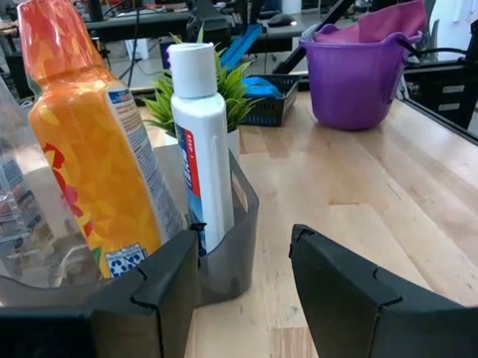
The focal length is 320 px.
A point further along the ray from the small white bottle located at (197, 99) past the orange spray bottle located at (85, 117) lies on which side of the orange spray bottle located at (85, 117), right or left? left
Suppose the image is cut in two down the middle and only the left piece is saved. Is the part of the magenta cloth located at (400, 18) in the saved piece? no
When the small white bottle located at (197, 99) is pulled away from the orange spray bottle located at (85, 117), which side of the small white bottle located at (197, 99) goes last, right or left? left
